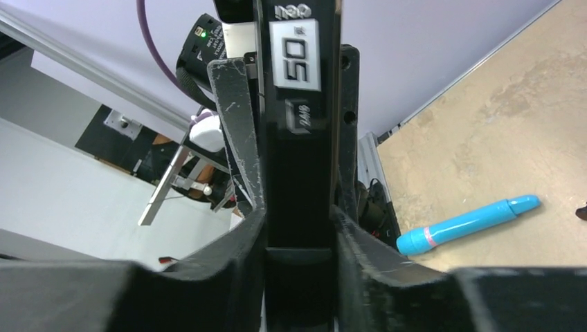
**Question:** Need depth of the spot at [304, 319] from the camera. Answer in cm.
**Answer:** Roughly 10.7 cm.

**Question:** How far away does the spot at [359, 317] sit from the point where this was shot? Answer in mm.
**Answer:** It's 78 mm away.

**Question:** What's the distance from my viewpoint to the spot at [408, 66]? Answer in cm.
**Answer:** Looks like 73.8 cm.

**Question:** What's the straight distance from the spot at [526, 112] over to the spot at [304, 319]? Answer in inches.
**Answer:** roughly 23.8 in

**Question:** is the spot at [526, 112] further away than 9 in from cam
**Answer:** Yes.

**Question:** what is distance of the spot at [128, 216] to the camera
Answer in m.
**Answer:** Roughly 2.631 m.

